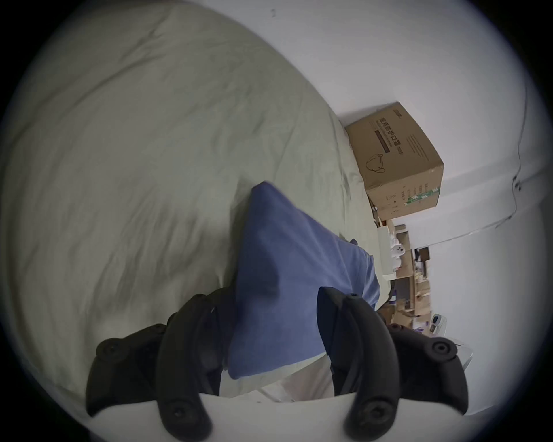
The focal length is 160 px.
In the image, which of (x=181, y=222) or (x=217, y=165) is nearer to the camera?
(x=181, y=222)

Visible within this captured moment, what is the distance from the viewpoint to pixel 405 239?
4.823 feet

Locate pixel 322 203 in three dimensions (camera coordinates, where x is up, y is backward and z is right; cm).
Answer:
(3.5, -29.5, 8.5)

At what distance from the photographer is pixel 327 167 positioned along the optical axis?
1.237 feet

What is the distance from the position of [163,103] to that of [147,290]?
0.539 feet

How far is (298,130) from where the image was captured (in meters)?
0.312

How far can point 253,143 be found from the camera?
0.191m

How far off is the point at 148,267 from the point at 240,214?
9.2 cm

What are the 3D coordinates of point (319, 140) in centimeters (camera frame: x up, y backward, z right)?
(21.8, -39.8, 11.5)

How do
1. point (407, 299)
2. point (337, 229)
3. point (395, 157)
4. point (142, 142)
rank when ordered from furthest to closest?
point (407, 299) > point (395, 157) > point (337, 229) > point (142, 142)

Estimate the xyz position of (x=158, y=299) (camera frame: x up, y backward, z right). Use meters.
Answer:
(-0.050, -0.079, -0.076)

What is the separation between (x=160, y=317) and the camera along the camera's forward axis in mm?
76

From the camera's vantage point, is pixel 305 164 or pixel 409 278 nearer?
pixel 305 164

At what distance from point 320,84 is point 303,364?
1213mm

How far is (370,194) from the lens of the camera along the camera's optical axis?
838 millimetres

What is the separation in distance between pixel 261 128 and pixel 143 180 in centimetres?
18.0

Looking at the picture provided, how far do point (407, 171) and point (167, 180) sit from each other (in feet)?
3.206

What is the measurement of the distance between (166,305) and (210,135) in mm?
155

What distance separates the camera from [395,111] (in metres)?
0.763

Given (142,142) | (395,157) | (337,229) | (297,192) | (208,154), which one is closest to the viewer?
(142,142)

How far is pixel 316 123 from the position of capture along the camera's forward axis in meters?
0.443

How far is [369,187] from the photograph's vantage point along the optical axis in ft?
2.637

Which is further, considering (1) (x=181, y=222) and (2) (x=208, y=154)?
(2) (x=208, y=154)
